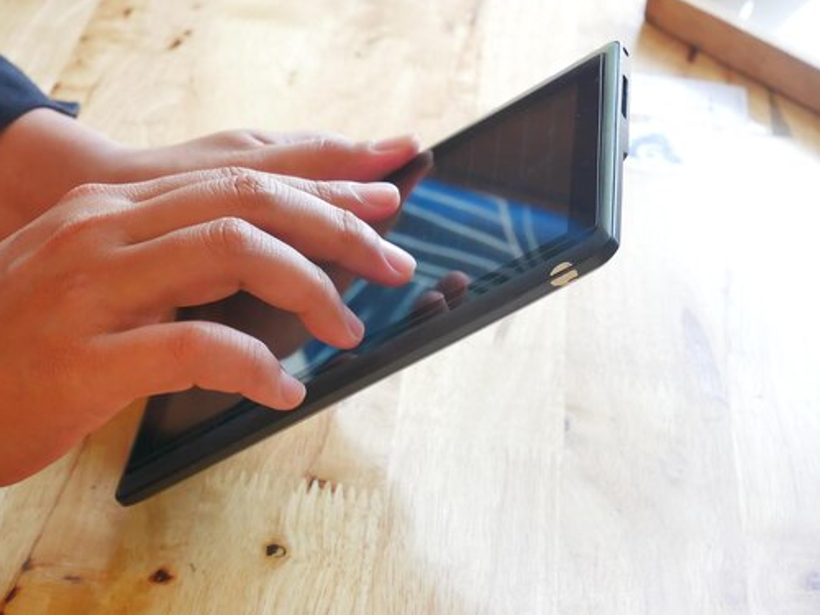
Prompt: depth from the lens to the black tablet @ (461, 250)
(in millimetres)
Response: I'd say 509mm.

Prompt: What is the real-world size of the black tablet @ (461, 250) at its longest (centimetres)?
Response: My estimate is 18.5cm.

